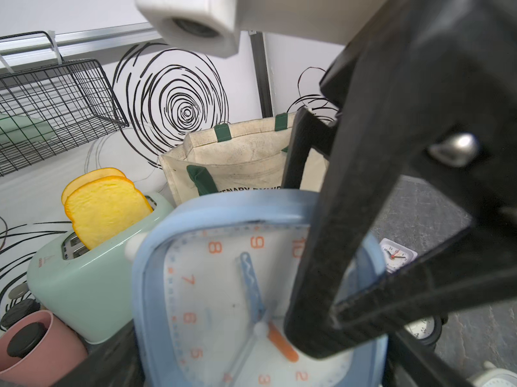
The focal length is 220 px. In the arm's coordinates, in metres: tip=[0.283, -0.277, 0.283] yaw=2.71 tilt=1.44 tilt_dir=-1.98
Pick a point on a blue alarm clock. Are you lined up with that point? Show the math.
Blue alarm clock: pixel (216, 284)
Where the gripper would land, going straight down: (263, 318)
Gap right in the image ≈ -0.013 m
Gap up in the image ≈ 0.000 m
Image right, in the arm's axes = (cos(yaw), sin(yaw)) = (cos(2.71), sin(2.71)) = (-0.908, 0.418)
Image up, in the arm's axes = (-sin(yaw), cos(yaw)) = (-0.418, -0.908)
Move = gap right · image right + gap up · image up = -0.013 · (-0.908, 0.418) + 0.000 · (-0.418, -0.908) = (0.012, -0.005) m
Goal = tip + move = (0.283, -0.277) + (0.012, -0.005) = (0.295, -0.282) m
Distance to move = √(0.012² + (-0.005)²) = 0.013 m
Lined up (within 0.02 m)? 0.013 < 0.02, so yes
